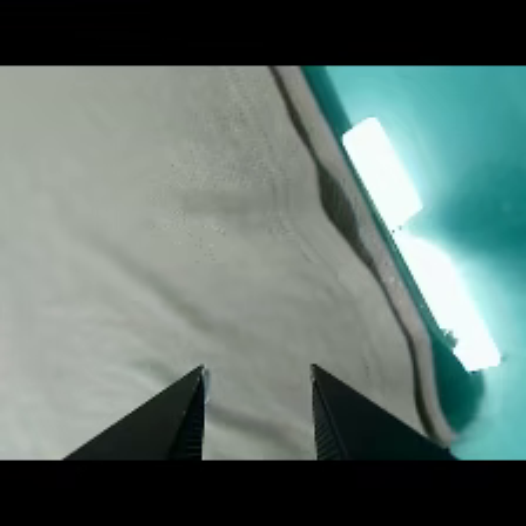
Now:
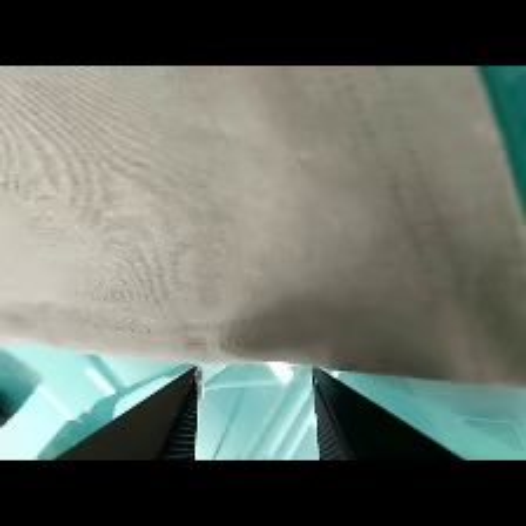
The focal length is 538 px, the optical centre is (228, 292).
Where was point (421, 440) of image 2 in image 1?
on the gripper
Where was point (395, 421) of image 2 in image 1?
on the gripper
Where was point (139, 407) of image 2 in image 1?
on the gripper
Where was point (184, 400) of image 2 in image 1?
on the gripper
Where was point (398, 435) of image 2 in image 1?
on the gripper
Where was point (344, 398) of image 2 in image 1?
on the gripper
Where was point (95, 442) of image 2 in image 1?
on the gripper
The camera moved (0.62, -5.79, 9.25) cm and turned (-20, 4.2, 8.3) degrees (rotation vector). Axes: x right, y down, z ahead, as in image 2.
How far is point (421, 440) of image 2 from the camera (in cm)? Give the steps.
Match in image 1: it moves with the camera, so can't triangulate
Depth by eye ~ 13.3 cm
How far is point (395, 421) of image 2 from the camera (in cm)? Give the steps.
Match in image 1: it moves with the camera, so can't triangulate
Depth by eye ~ 14.4 cm
